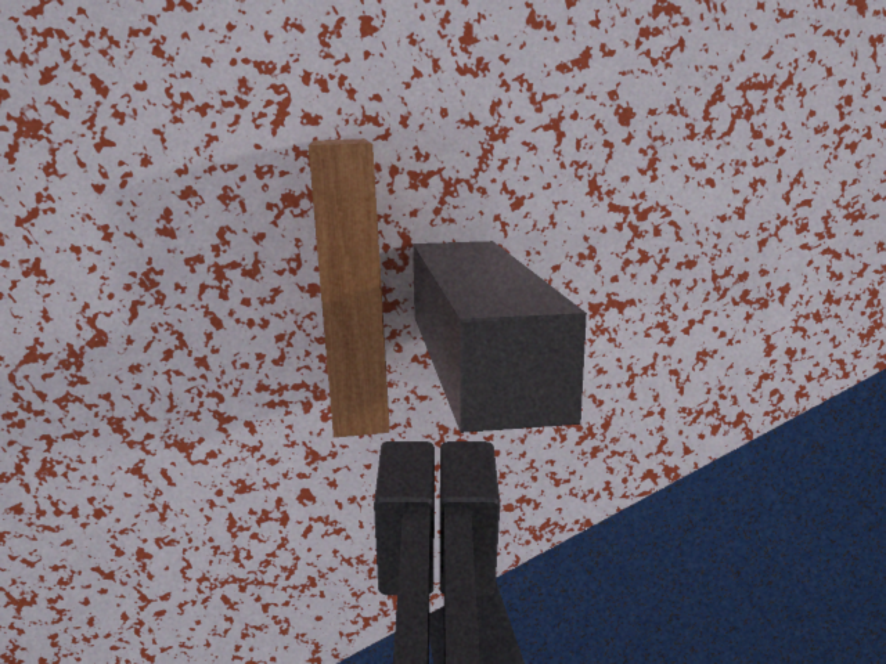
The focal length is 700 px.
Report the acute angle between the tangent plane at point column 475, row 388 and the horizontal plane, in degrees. 0
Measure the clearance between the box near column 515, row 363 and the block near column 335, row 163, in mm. 18
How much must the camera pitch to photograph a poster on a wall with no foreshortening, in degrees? 71
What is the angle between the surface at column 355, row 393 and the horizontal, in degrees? 0
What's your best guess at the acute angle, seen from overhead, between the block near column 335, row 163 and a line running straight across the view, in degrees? 88
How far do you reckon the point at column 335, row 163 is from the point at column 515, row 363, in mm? 104
